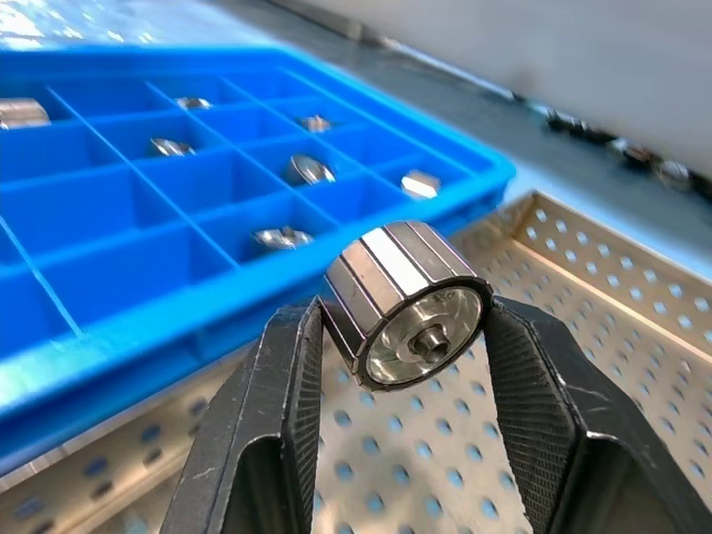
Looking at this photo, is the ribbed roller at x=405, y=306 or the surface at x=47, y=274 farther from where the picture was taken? surface at x=47, y=274
